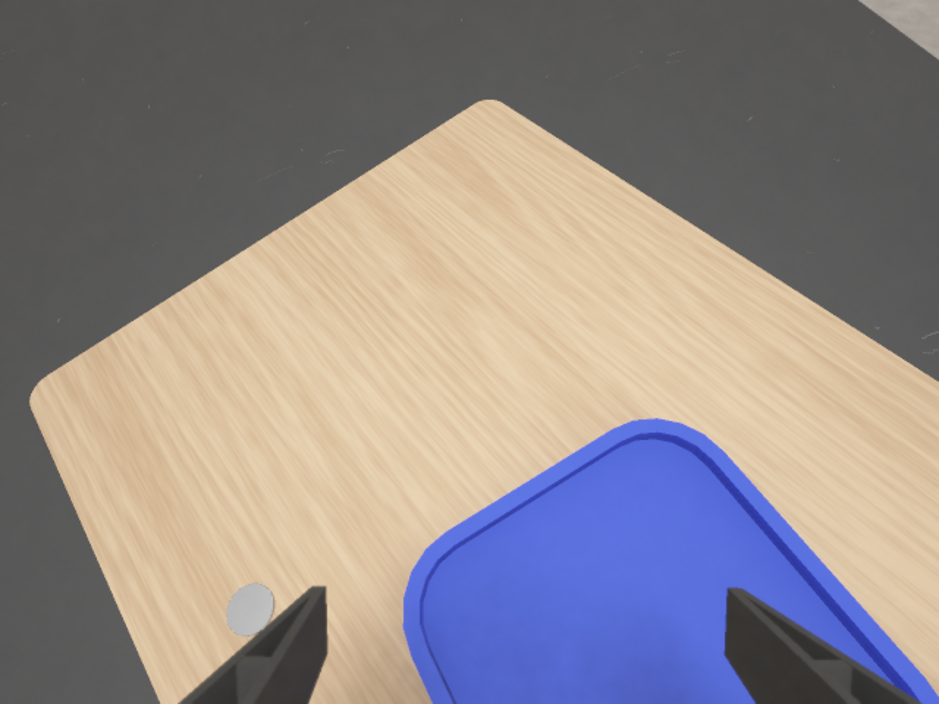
Compared with the jaws, the coin is off to the left.
Along where the gripper points, the separation between its tips and the tray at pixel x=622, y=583 is 0.112 m.
The remaining forward travel before the fingers are even with the coin is 0.119 m.
To grasp the tray, the jaws have to slide right.
The forward distance from the fingertips along the approach axis to the spot at pixel x=699, y=34 is 0.321 m.
